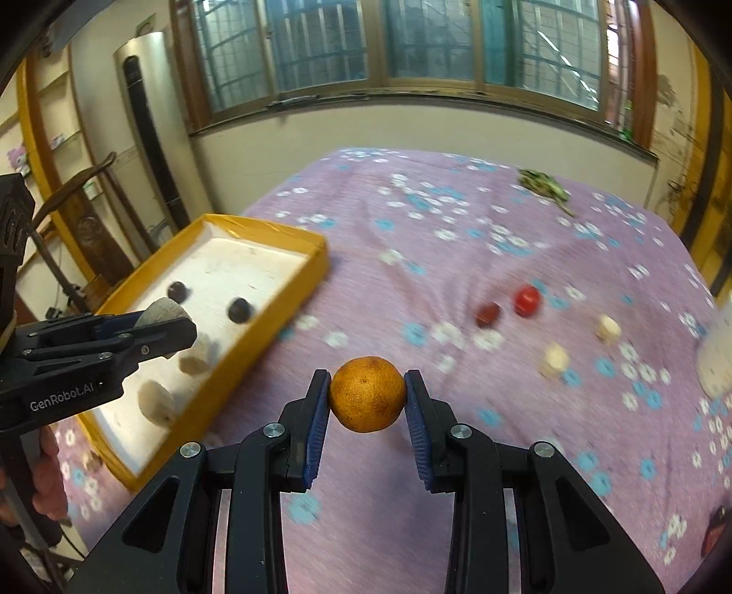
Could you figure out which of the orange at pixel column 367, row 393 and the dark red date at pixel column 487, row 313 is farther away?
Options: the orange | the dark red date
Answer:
the dark red date
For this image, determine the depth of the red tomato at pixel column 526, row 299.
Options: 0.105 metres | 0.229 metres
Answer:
0.229 metres
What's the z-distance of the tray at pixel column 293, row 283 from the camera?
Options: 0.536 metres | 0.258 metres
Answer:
0.258 metres
